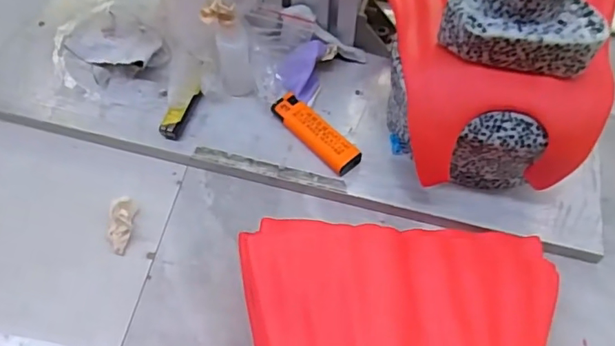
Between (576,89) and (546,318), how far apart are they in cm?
14.6

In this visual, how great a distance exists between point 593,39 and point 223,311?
281 millimetres

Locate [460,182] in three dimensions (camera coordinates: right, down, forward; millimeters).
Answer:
(112, 7, 383)

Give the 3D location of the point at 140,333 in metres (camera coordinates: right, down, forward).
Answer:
(-0.106, 0.102, 0.333)

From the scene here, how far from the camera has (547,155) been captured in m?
0.343

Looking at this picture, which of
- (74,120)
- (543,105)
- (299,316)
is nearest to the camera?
(299,316)

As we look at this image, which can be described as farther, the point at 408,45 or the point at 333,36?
the point at 333,36

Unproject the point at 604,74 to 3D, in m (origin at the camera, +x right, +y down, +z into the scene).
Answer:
(0.194, -0.065, 0.340)

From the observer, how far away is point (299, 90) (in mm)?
421

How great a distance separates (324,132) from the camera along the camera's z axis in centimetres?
39.5

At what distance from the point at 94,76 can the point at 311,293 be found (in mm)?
273

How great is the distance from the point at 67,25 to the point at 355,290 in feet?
1.210

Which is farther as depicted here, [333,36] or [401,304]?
[333,36]

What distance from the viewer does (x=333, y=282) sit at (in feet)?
0.922

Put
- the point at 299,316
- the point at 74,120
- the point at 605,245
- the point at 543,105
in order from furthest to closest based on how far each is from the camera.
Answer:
the point at 74,120, the point at 605,245, the point at 543,105, the point at 299,316

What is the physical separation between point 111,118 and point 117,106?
12 mm

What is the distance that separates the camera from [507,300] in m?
0.301

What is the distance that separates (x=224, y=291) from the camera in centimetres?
34.8

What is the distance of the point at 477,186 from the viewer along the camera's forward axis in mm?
382

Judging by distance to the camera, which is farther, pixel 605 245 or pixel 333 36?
pixel 333 36

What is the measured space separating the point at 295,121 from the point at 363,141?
54 millimetres

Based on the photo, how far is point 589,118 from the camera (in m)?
0.335

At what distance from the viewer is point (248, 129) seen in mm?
412
